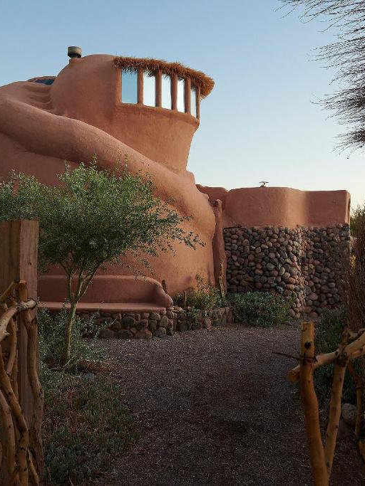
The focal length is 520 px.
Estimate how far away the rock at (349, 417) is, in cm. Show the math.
Edges: (352, 404), (351, 428)
True size ≈ 23.2 cm
Size in the image = √((352 − 351)² + (428 − 404)²) = 24 px
Distance from the camera = focal length × true size / size in the image = 520 × 23.2 / 24 = 502.7 cm
